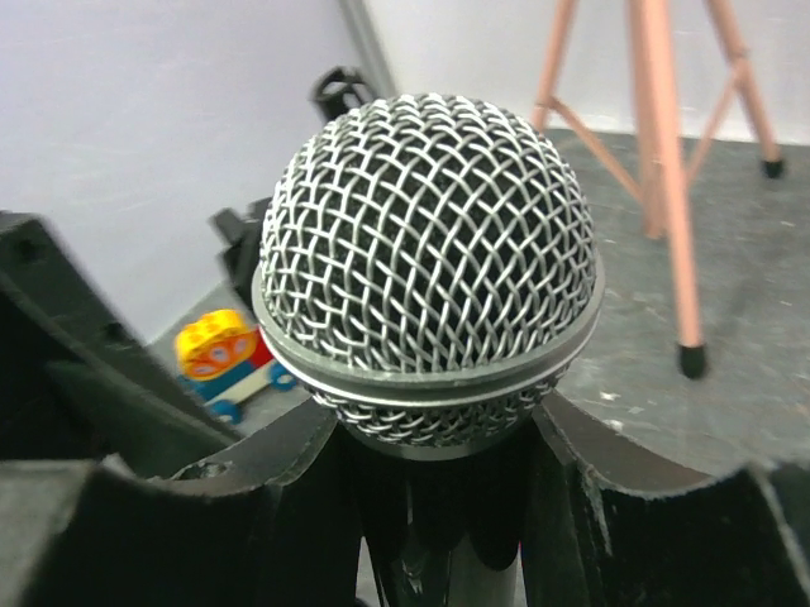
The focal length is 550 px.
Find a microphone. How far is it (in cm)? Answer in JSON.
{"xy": [427, 287], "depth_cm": 7.2}
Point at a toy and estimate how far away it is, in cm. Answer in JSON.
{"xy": [229, 367], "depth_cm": 48.1}
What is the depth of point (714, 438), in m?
0.354
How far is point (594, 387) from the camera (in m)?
0.409
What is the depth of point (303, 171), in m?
0.079
